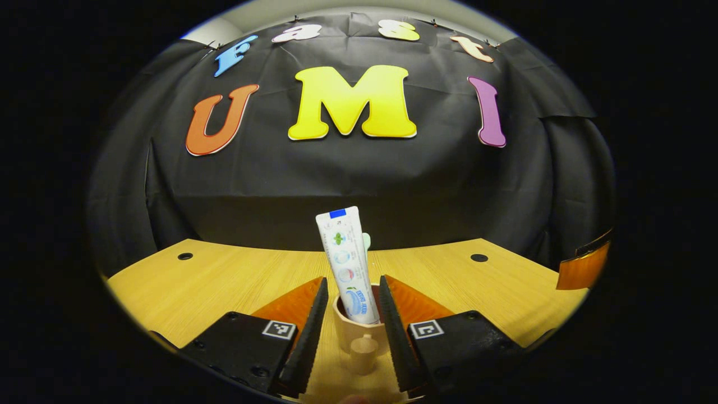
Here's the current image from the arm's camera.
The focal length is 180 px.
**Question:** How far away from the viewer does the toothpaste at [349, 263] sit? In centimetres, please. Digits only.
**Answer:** 14.5

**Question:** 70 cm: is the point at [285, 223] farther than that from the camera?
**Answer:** no

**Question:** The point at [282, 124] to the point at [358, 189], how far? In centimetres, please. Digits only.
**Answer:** 30.0

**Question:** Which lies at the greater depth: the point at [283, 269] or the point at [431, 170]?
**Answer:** point at [431, 170]

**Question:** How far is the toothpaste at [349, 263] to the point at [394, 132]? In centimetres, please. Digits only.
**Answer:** 40.0

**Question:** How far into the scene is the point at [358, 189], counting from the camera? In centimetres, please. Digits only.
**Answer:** 42.1

